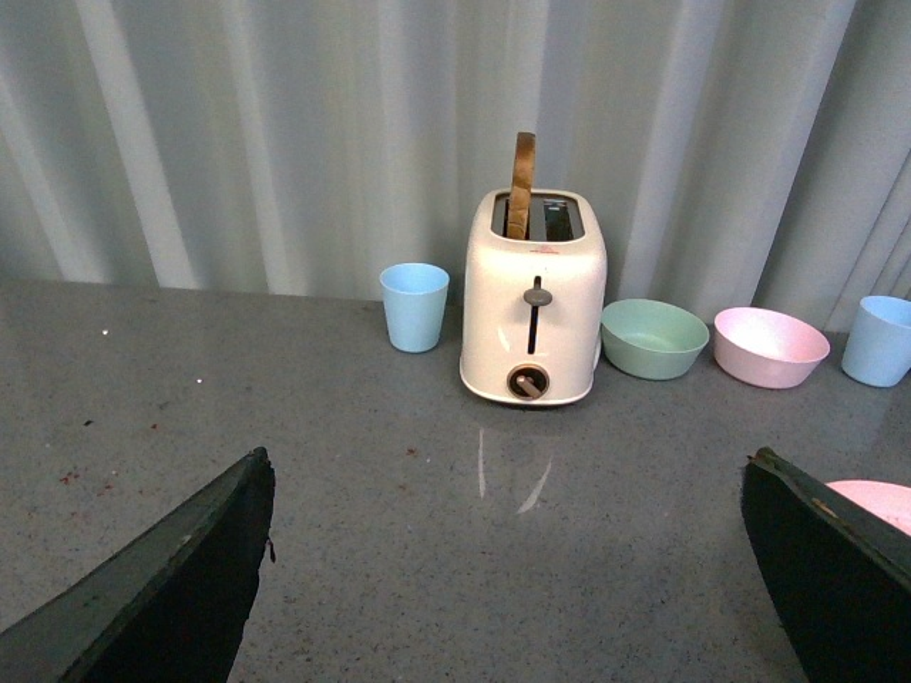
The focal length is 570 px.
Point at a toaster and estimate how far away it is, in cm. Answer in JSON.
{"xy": [533, 288], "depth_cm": 49.0}
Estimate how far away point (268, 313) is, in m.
0.74
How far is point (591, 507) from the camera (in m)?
0.47
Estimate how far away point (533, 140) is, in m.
0.55
